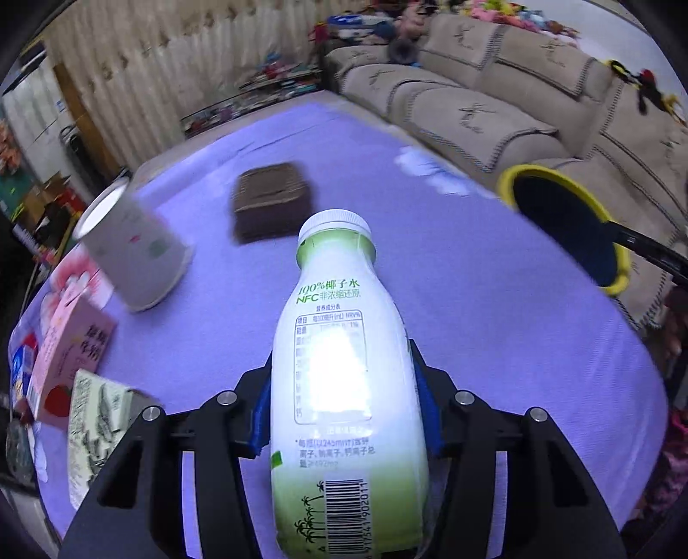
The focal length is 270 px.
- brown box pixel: column 270, row 201
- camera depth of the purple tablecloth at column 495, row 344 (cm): 13
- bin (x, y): column 515, row 175
